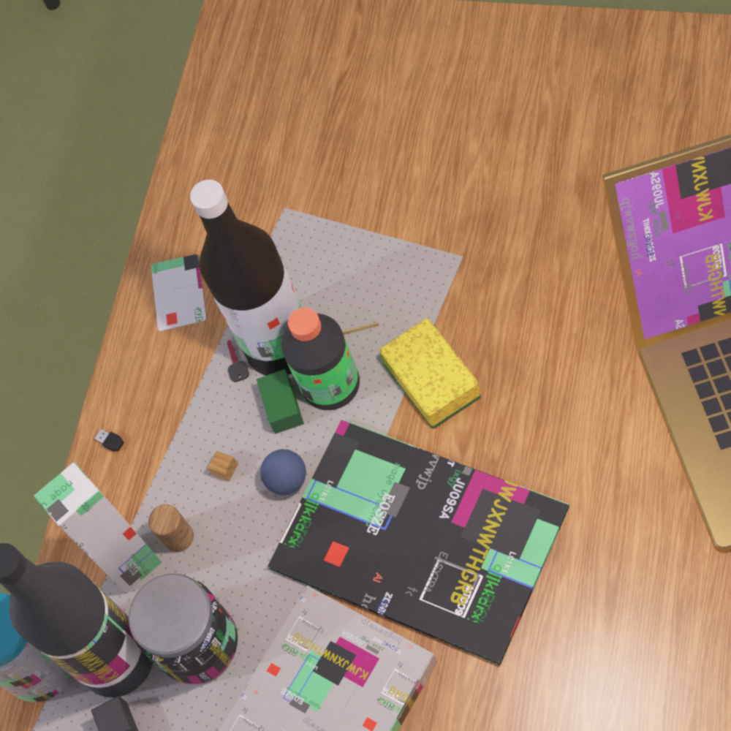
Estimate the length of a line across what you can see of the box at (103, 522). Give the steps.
True size ≈ 4.6 cm
Edges: (79, 545), (117, 511)
Size in the image = √((117 − 79)² + (545 − 511)²) = 51 px
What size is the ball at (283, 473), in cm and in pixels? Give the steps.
True size ≈ 4.5 cm
Edges: (283, 449), (283, 494)
Size in the image = 494 − 449 = 45 px
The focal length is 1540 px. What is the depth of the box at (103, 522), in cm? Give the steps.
Depth = focal length × true size / size in the image = 1540 × 4.6 / 51 = 138.9 cm
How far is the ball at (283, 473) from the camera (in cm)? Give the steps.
Depth = focal length × true size / size in the image = 1540 × 4.5 / 45 = 154.0 cm
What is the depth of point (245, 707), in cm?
144.4
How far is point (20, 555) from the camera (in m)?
1.25
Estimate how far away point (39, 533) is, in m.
2.44
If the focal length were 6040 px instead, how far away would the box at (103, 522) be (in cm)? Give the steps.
Depth = focal length × true size / size in the image = 6040 × 4.6 / 51 = 544.8 cm
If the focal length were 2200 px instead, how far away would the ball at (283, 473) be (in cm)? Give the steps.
Depth = focal length × true size / size in the image = 2200 × 4.5 / 45 = 220.0 cm
